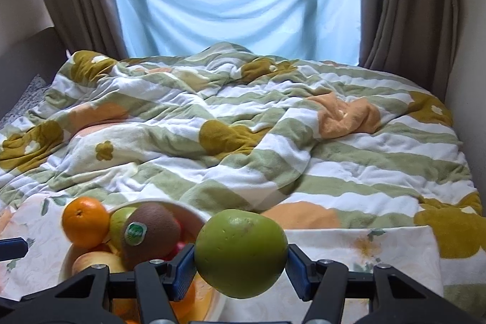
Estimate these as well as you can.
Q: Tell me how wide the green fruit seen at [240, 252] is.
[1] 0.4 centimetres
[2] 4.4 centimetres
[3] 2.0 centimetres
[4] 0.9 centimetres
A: 2
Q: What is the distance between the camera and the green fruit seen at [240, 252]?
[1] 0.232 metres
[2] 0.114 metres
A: 2
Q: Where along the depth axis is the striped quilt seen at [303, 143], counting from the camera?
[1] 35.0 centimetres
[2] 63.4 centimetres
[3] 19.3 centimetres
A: 2
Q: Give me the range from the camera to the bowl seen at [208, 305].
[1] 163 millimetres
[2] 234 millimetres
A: 2
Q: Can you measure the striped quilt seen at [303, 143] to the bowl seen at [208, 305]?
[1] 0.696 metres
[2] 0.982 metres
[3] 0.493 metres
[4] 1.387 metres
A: 3
